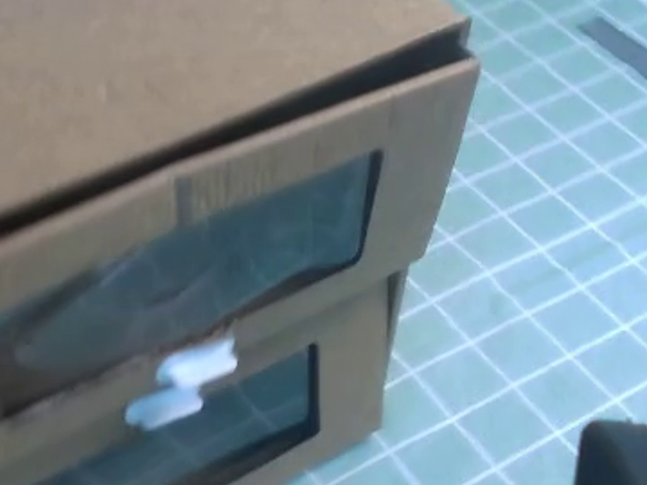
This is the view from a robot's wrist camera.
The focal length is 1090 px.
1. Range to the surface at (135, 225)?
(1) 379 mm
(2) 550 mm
(1)
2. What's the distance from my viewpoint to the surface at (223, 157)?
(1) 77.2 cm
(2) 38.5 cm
(2)
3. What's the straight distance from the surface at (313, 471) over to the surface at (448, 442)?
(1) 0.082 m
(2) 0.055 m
(1)
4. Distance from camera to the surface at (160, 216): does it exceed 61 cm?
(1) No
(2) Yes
(1)
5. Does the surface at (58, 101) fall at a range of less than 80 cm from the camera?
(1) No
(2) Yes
(2)
